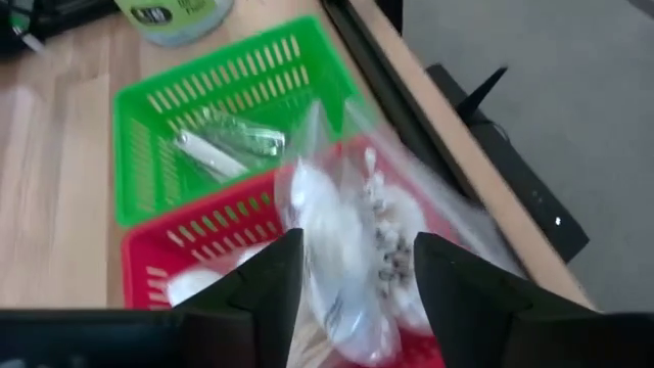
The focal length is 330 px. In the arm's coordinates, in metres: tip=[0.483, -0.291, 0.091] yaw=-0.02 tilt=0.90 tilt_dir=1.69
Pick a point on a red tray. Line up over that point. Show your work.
Red tray: at (204, 245)
Going straight down, the gripper lands at: (367, 270)
Offset right in the picture ≈ -0.097 m
Offset up in the picture ≈ 0.028 m
Picture right, in the arm's axes = (cos(yaw), sin(yaw)) = (cos(-0.02), sin(-0.02)) = (1.000, -0.020)
Picture up, in the arm's axes = (-sin(yaw), cos(yaw)) = (0.020, 1.000)
Move = offset right · picture right + offset up · picture up = -0.097 · (1.000, -0.020) + 0.028 · (0.020, 1.000) = (-0.096, 0.030) m
Goal = tip + move = (0.483, -0.291) + (-0.096, 0.030) = (0.387, -0.261) m
Distance to move = √((-0.096)² + 0.030²) = 0.101 m
Lined up to begin with (within 0.02 m)? 0.101 ≥ 0.02, so no
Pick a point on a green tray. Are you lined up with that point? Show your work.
Green tray: at (221, 113)
Going straight down, the gripper lands at: (367, 270)
Offset right in the picture ≈ -0.108 m
Offset up in the picture ≈ 0.139 m
Picture right, in the arm's axes = (cos(yaw), sin(yaw)) = (cos(-0.02), sin(-0.02)) = (1.000, -0.020)
Picture up, in the arm's axes = (-sin(yaw), cos(yaw)) = (0.020, 1.000)
Move = offset right · picture right + offset up · picture up = -0.108 · (1.000, -0.020) + 0.139 · (0.020, 1.000) = (-0.105, 0.141) m
Goal = tip + move = (0.483, -0.291) + (-0.105, 0.141) = (0.378, -0.150) m
Distance to move = √((-0.105)² + 0.141²) = 0.176 m
Lined up (within 0.02 m)? 0.176 ≥ 0.02, so no
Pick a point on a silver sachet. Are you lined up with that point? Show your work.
Silver sachet: at (229, 140)
Going straight down, the gripper lands at: (367, 270)
Offset right in the picture ≈ -0.100 m
Offset up in the picture ≈ 0.116 m
Picture right, in the arm's axes = (cos(yaw), sin(yaw)) = (cos(-0.02), sin(-0.02)) = (1.000, -0.020)
Picture up, in the arm's axes = (-sin(yaw), cos(yaw)) = (0.020, 1.000)
Move = offset right · picture right + offset up · picture up = -0.100 · (1.000, -0.020) + 0.116 · (0.020, 1.000) = (-0.098, 0.118) m
Goal = tip + move = (0.483, -0.291) + (-0.098, 0.118) = (0.385, -0.173) m
Distance to move = √((-0.098)² + 0.118²) = 0.153 m
Lined up (within 0.02 m)? 0.153 ≥ 0.02, so no
